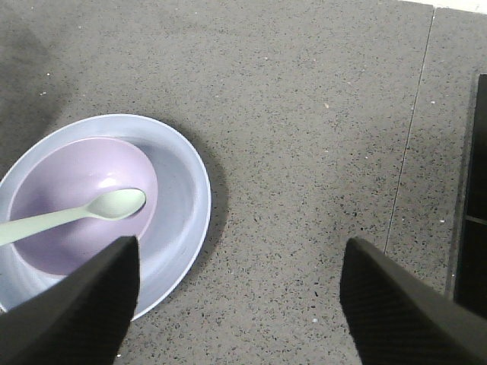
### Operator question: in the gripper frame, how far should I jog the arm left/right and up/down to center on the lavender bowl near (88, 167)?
left 6.2 inches, down 2.6 inches

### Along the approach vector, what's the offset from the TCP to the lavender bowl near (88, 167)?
~10.4 inches

